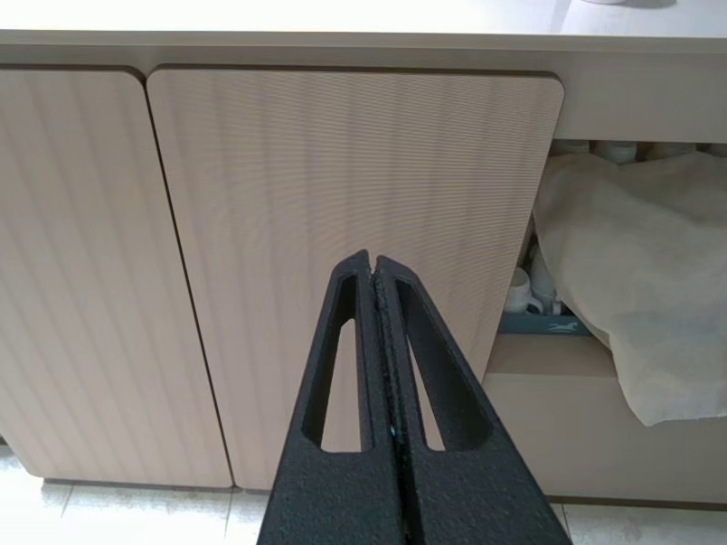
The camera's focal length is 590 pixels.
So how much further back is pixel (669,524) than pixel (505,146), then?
About 52.4cm.
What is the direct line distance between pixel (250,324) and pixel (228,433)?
Looks like 28.4cm.
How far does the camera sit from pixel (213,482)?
Pixel (213,482) sits about 110.5cm away.
